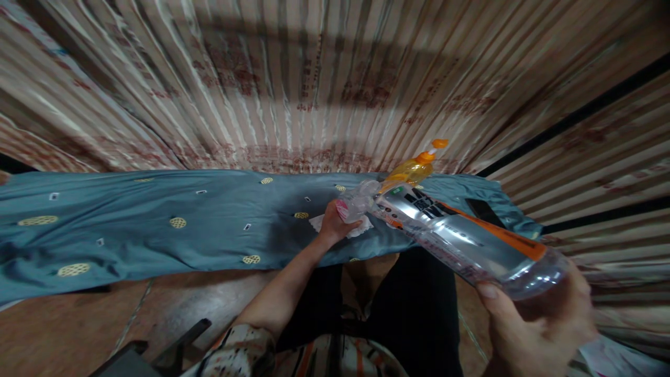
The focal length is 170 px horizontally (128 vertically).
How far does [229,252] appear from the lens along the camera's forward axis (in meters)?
0.37

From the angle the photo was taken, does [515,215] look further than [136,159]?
No

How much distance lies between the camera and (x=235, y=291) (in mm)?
669

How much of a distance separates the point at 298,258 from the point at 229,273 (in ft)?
2.03

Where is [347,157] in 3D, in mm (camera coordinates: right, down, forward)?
(114, -304, 1079)

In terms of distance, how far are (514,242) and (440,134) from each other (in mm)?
1089

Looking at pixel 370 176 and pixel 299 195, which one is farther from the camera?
pixel 370 176

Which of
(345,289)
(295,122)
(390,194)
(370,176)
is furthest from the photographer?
(295,122)

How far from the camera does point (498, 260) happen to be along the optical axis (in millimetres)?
152

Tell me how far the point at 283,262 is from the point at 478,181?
79.0 centimetres

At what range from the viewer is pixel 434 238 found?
0.19m

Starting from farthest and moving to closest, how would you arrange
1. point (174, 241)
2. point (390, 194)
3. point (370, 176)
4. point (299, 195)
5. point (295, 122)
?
1. point (295, 122)
2. point (370, 176)
3. point (299, 195)
4. point (174, 241)
5. point (390, 194)

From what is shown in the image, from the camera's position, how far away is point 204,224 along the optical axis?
0.42m

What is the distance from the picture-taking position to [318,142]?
1.03 m

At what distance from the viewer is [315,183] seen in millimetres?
568

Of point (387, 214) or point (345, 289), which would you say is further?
point (345, 289)

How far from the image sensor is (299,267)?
29.9 cm

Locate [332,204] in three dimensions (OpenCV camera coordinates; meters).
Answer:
(0.006, 0.037, 0.392)

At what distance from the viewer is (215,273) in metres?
0.71

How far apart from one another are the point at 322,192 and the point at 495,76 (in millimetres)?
1049

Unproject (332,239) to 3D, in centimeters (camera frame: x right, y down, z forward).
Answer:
(0.6, 13.0, 35.0)

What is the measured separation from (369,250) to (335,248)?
86 millimetres

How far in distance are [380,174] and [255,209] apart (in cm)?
46.1
